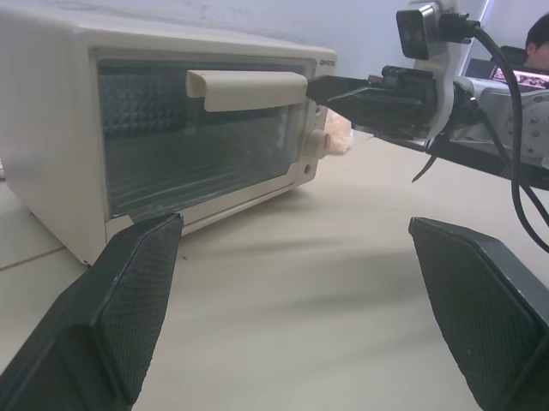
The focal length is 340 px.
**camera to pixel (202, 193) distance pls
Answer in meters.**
Roughly 0.300 meters from the viewpoint.

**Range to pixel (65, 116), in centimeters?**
Its depth is about 18.9 centimeters.

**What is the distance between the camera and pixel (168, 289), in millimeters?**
Pixel (168, 289) sits about 89 millimeters away.

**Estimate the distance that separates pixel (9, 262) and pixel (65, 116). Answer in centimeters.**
Straight line: 14.4 centimeters.

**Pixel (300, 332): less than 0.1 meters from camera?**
no

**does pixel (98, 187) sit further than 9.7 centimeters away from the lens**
yes

